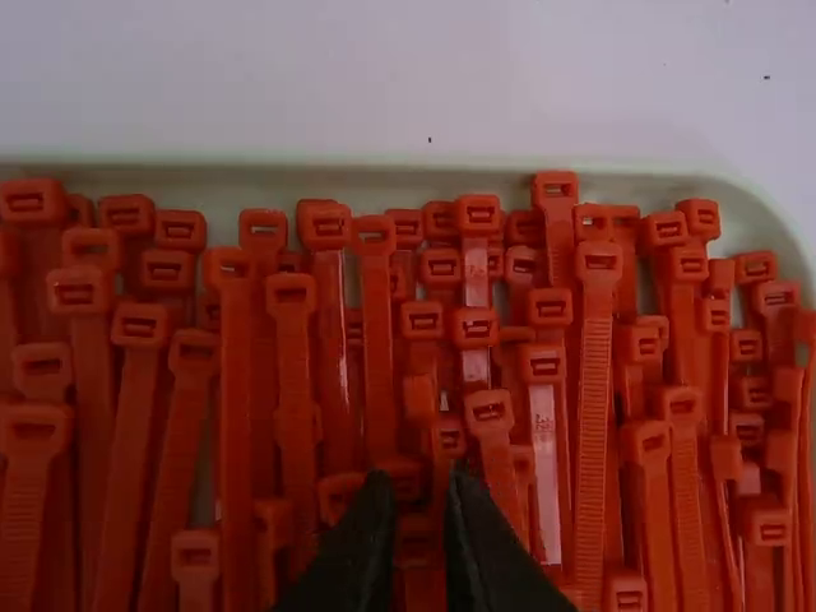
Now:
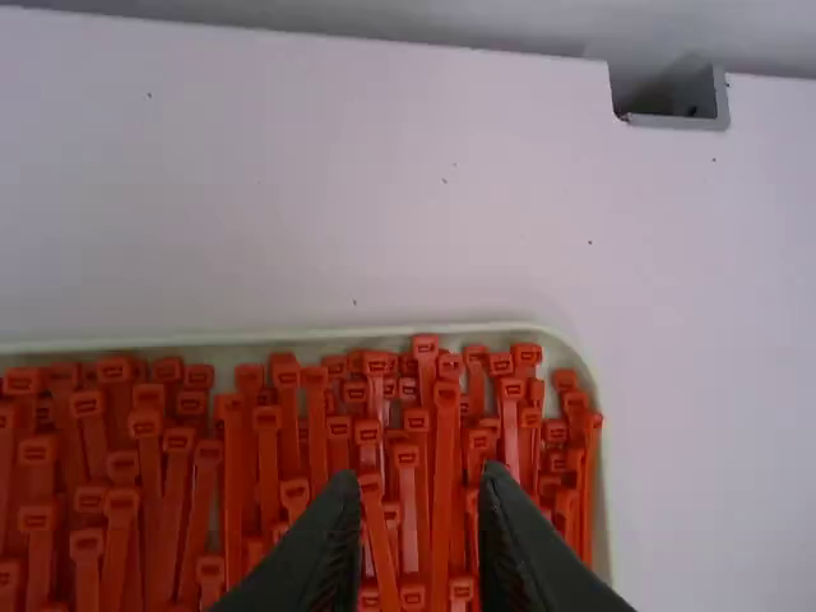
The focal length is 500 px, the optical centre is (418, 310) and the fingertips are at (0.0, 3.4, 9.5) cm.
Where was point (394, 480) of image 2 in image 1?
[522, 405]
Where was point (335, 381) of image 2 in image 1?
[406, 249]
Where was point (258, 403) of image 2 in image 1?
[277, 270]
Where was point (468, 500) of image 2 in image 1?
[638, 442]
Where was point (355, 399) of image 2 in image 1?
[440, 277]
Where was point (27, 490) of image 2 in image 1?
out of view
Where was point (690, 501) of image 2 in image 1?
out of view
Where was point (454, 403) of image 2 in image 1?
[612, 278]
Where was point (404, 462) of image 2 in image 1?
[540, 373]
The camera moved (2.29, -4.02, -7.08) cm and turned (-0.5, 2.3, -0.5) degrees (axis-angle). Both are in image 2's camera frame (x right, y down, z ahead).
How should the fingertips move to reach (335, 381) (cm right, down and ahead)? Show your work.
Same point in image 1: (406, 249)
Lens distortion: small
Without the rotation = (406, 249) rotated by (0.5, -2.3, 0.5) degrees = (386, 244)
Parallax in y = 244 - 381 = -137 px
Pixels from centre = 244 - 310 = -66 px
Depth = (focal length · move down - pixels from centre · move ahead) / parallax = (500 · (-4.02) - (-66) · (-7.08)) / (-137) = (-2010 - 467.28) / (-137) = -2477.28 / (-137) = 18.1 cm
Right of the camera = (x - centre x) · depth / focal length = (335 - 418) · 18.1 / 500 = -3.0 cm
Down from the camera = (y - centre y) · depth / focal length = (381 - 310) · 18.1 / 500 = 2.6 cm
From the fingertips = (right, down, depth) - fingertips = (-3.0, 2.6, 18.1) - (0.0, 3.4, 9.5) = (-3.0, -0.8, 8.6) cm
If I closed now, would that point be between the fingertips? no
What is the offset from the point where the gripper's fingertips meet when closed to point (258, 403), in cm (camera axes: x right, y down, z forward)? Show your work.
Same point in image 1: (277, 270)
Lens distortion: small
Without the rotation = (277, 270) rotated by (0.5, -2.3, 0.5) degrees = (255, 264)
Parallax in y = 264 - 403 = -139 px
Pixels from centre = 264 - 310 = -46 px
Depth = (focal length · move down - pixels from centre · move ahead) / parallax = (500 · (-4.02) - (-46) · (-7.08)) / (-139) = (-2010 - 325.68) / (-139) = -2335.68 / (-139) = 16.8 cm
Right of the camera = (x - centre x) · depth / focal length = (258 - 418) · 16.8 / 500 = -5.4 cm
Down from the camera = (y - centre y) · depth / focal length = (403 - 310) · 16.8 / 500 = 3.1 cm
From the fingertips = (right, down, depth) - fingertips = (-5.4, 3.1, 16.8) - (0.0, 3.4, 9.5) = (-5.4, -0.3, 7.3) cm
If I closed now, would that point be between the fingertips? no
